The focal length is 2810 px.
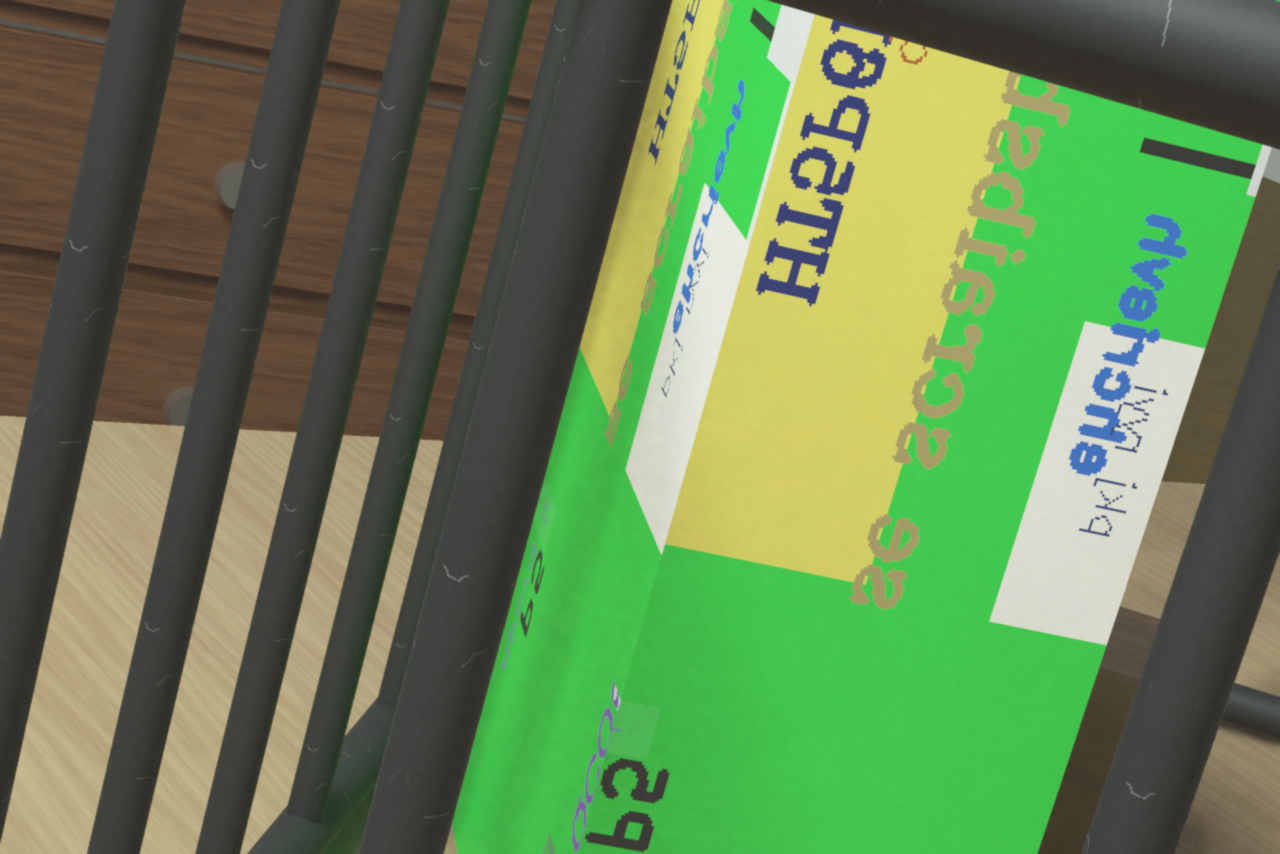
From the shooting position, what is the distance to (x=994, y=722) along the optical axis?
36.3cm

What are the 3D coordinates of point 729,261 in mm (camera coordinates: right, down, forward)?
(11, -20, 346)

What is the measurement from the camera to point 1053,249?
34.4cm

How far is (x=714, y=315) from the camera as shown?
34.8 cm

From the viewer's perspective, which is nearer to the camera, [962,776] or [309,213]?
[962,776]

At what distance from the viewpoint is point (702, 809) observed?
0.361m

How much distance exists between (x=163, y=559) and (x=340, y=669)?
0.111m

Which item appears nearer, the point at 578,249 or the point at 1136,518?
the point at 578,249

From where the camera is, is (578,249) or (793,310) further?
(793,310)

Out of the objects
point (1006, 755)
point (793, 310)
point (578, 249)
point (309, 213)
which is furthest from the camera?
point (309, 213)

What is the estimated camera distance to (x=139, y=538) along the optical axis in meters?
0.537

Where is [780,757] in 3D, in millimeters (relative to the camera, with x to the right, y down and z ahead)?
(18, 42, 360)

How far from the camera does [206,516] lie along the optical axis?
30.0 centimetres

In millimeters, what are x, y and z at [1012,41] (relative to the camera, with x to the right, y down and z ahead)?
(23, -24, 172)

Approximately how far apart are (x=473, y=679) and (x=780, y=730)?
0.566 ft

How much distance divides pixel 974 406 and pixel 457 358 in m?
1.345

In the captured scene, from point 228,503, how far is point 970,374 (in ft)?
0.838

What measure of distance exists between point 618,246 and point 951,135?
89mm

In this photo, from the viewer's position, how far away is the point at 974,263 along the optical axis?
1.125 feet

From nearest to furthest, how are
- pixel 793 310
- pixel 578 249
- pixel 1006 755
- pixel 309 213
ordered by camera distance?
1. pixel 578 249
2. pixel 793 310
3. pixel 1006 755
4. pixel 309 213

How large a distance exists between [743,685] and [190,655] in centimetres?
16.2

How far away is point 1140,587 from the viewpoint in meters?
0.684

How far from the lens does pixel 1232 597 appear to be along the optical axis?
0.179m
